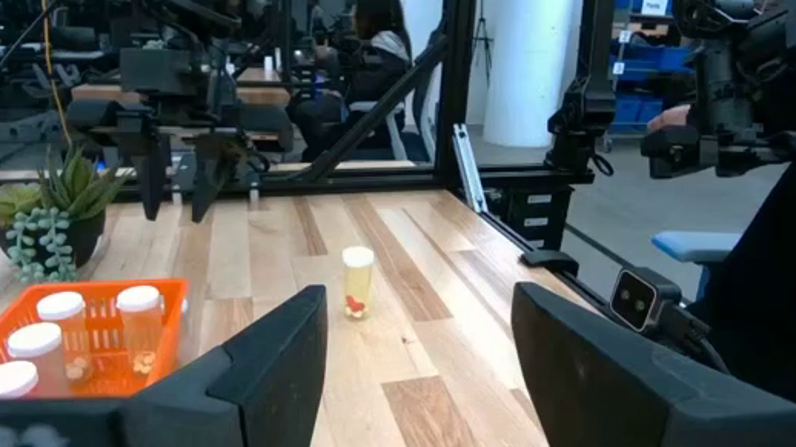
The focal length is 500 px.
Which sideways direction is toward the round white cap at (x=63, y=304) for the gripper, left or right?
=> left
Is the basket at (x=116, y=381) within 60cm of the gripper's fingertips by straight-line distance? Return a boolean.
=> true
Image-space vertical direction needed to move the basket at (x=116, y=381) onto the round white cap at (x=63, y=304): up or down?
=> up
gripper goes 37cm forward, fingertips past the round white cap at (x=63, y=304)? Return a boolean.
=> true
